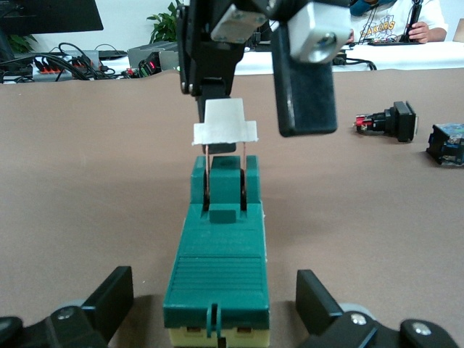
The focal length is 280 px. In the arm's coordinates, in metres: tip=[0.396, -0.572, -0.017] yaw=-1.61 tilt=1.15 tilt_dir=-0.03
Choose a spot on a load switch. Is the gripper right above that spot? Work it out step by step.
Load switch: pixel (217, 268)
Going straight down, the gripper lands at: (216, 283)
Error right in the image: about 0.005 m
Error up in the image: about -0.023 m (as if seen from straight overhead; perspective puts the point's pixel above the landing spot)
Image right, in the arm's axes = (cos(yaw), sin(yaw)) = (cos(-1.61), sin(-1.61)) = (-0.039, -0.999)
Image up, in the arm's axes = (-sin(yaw), cos(yaw)) = (0.999, -0.039)
Move = error right * image right + error up * image up = 0.005 * (-0.039, -0.999) + (-0.023) * (0.999, -0.039) = (-0.023, -0.004) m
Target = tip + move = (0.396, -0.572) + (-0.023, -0.004) = (0.373, -0.576) m
Distance to move = sqrt((-0.023)^2 + (-0.004)^2) = 0.023 m
Lined up (within 0.02 m)? 0.023 >= 0.02, so no
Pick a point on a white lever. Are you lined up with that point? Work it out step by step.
White lever: pixel (225, 128)
Going straight down, the gripper lands at: (216, 283)
Error right in the image: about 0.008 m
Error up in the image: about 0.056 m
Image right, in the arm's axes = (cos(yaw), sin(yaw)) = (cos(-1.61), sin(-1.61)) = (-0.039, -0.999)
Image up, in the arm's axes = (-sin(yaw), cos(yaw)) = (0.999, -0.039)
Move = error right * image right + error up * image up = 0.008 * (-0.039, -0.999) + 0.056 * (0.999, -0.039) = (0.056, -0.010) m
Target = tip + move = (0.396, -0.572) + (0.056, -0.010) = (0.452, -0.582) m
Distance to move = sqrt(0.056^2 + (-0.010)^2) = 0.057 m
Lined up (within 0.02 m)? 0.057 >= 0.02, so no
